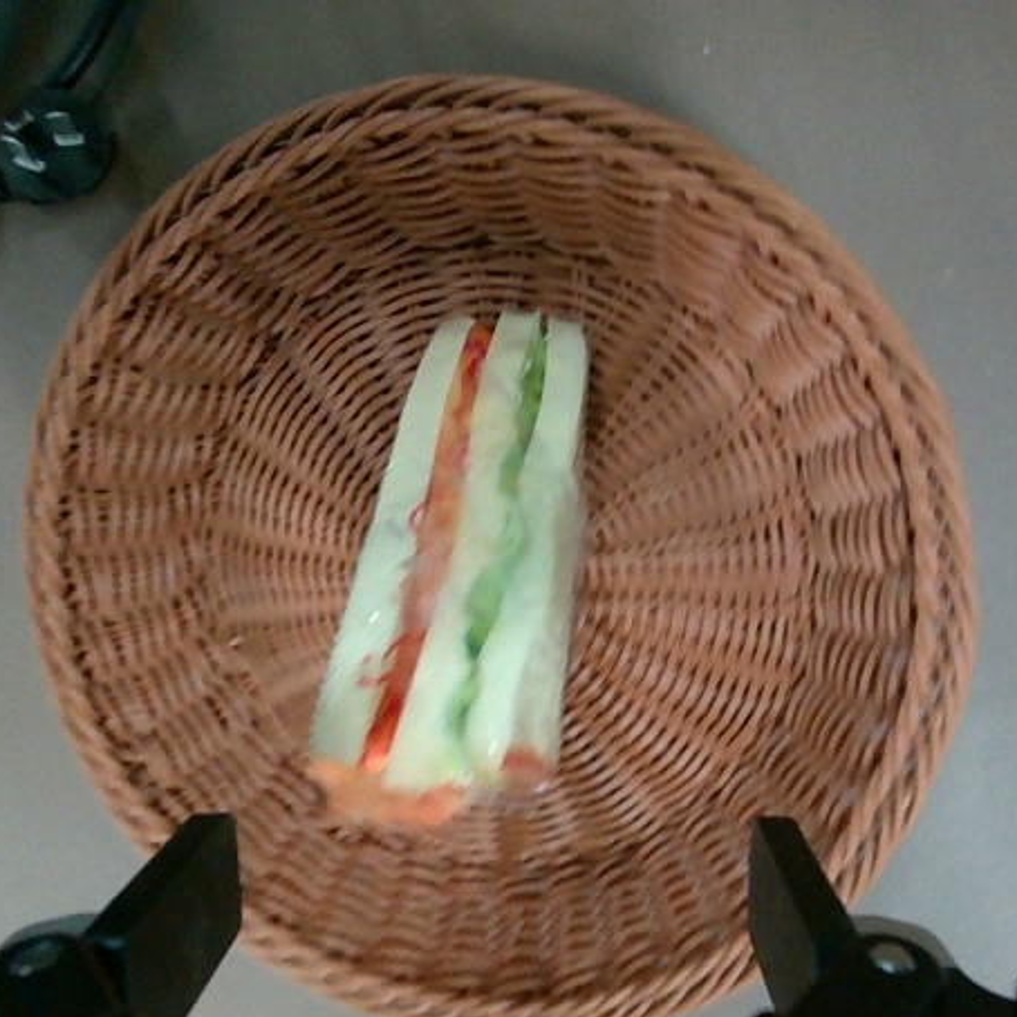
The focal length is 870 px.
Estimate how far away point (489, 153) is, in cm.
24.1
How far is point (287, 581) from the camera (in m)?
0.312
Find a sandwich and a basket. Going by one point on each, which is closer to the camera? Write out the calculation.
Sandwich: at (460, 579), depth ≈ 20.9 cm
Basket: at (785, 561), depth ≈ 27.7 cm
Compare the depths: 20.9 < 27.7
Closer: sandwich
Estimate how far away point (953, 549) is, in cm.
22.9
